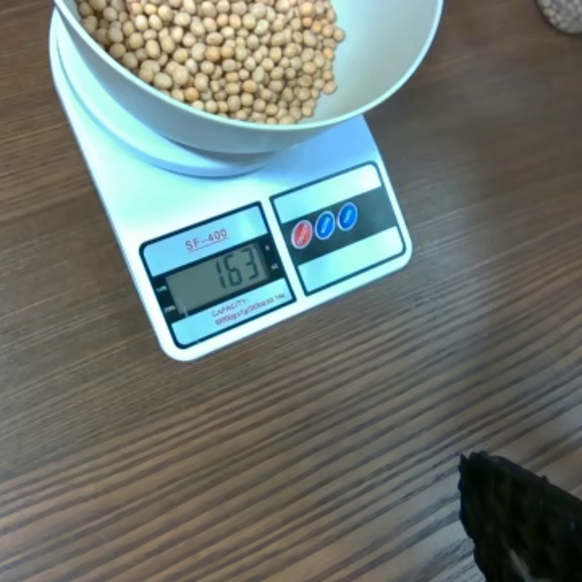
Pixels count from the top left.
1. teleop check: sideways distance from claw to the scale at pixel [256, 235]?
right by 0.013 m
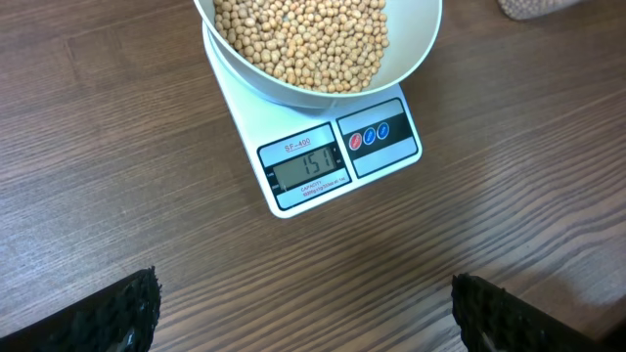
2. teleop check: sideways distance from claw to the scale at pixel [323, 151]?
right by 0.008 m
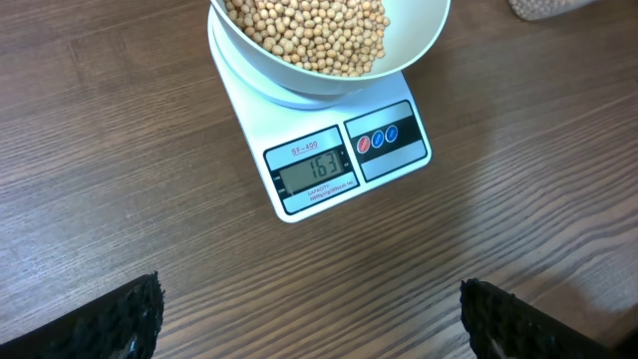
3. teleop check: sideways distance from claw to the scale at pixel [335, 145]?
right by 0.013 m
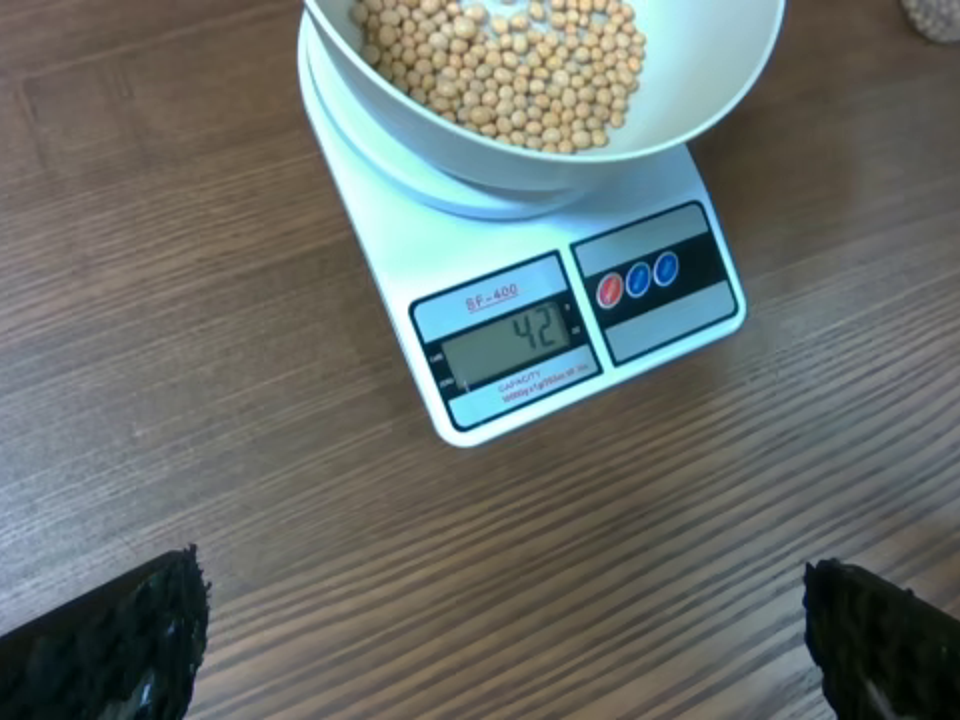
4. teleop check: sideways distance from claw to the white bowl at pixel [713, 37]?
right by 0.072 m
